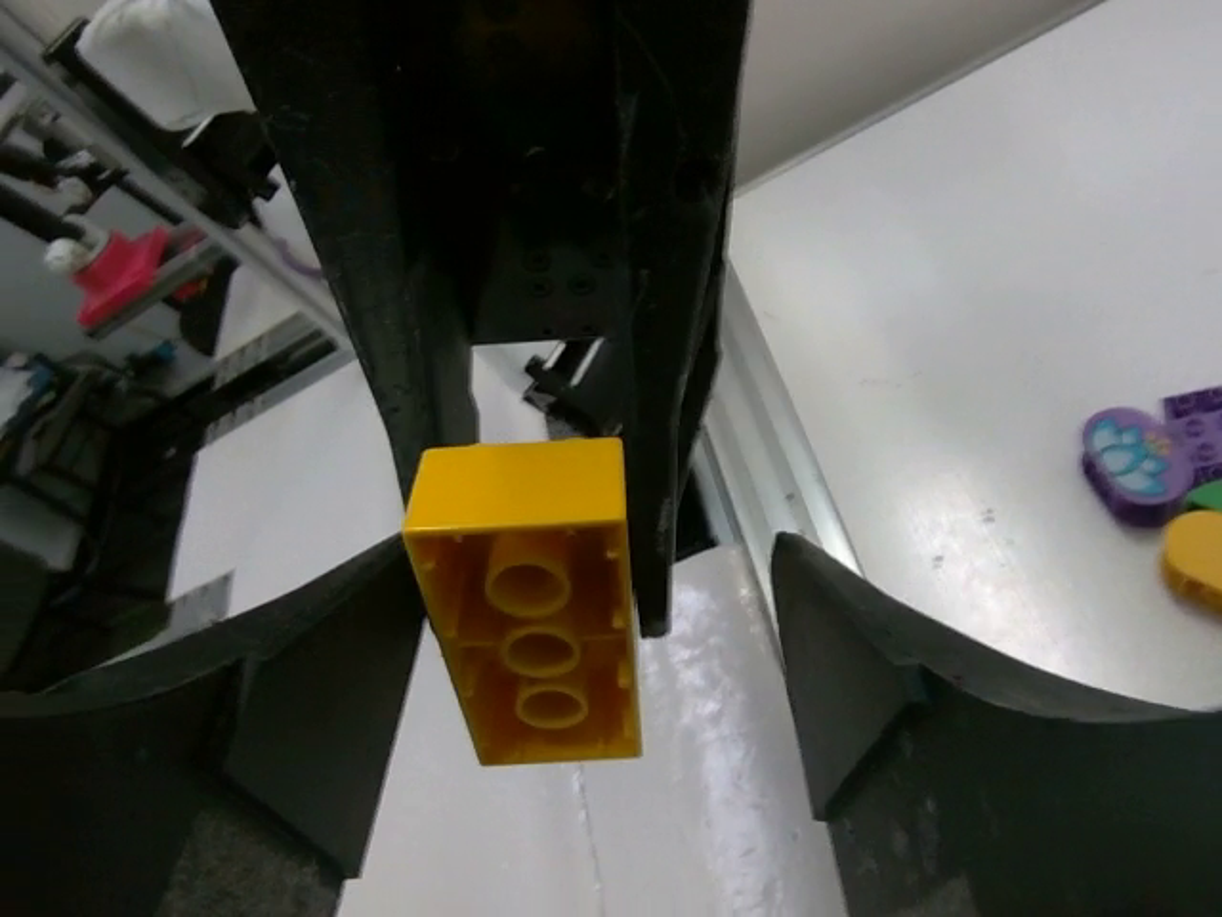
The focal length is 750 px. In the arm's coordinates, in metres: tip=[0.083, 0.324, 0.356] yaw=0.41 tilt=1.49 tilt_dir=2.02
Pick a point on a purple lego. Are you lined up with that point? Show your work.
Purple lego: pixel (1133, 467)
Where the gripper would land if it went straight down: (598, 549)
Error right in the picture ≈ 0.159 m
Error up in the picture ≈ 0.155 m
Picture right, in the arm's axes = (cos(yaw), sin(yaw)) = (cos(0.41), sin(0.41)) = (0.917, 0.399)
Picture up, in the arm's axes = (-sin(yaw), cos(yaw)) = (-0.399, 0.917)
Move = error right * picture right + error up * picture up = 0.159 * (0.917, 0.399) + 0.155 * (-0.399, 0.917) = (0.084, 0.206) m
Target = tip + move = (0.083, 0.324) + (0.084, 0.206) = (0.167, 0.530) m
Distance to move = sqrt(0.084^2 + 0.206^2) = 0.222 m
Lined up (within 0.02 m)? 0.222 >= 0.02, so no
